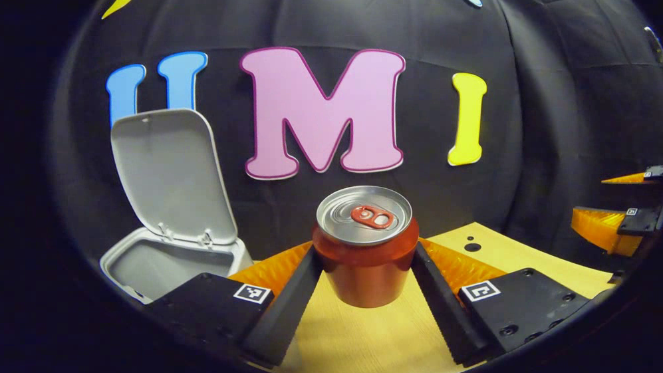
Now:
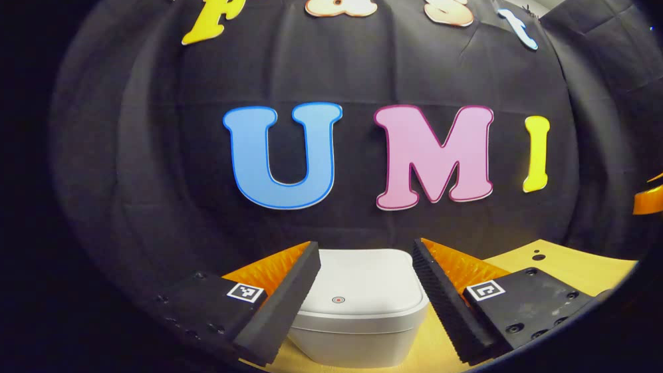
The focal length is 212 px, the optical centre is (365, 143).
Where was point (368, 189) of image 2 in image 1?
[238, 154]
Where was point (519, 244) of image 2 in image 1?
[447, 228]
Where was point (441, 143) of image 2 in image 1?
[327, 95]
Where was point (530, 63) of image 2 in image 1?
[468, 17]
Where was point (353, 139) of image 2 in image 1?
[219, 92]
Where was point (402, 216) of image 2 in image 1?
[283, 188]
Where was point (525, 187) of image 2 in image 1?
[451, 160]
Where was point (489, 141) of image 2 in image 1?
[396, 95]
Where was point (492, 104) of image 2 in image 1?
[406, 51]
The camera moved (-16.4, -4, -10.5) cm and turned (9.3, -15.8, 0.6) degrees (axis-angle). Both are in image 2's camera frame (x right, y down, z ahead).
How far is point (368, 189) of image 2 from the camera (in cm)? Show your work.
Same point in image 1: (238, 154)
Lens distortion: too large to triangulate
Estimated depth ≈ 53.5 cm
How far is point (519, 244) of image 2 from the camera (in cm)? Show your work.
Same point in image 1: (447, 228)
Lens distortion: too large to triangulate
Estimated depth ≈ 56.5 cm
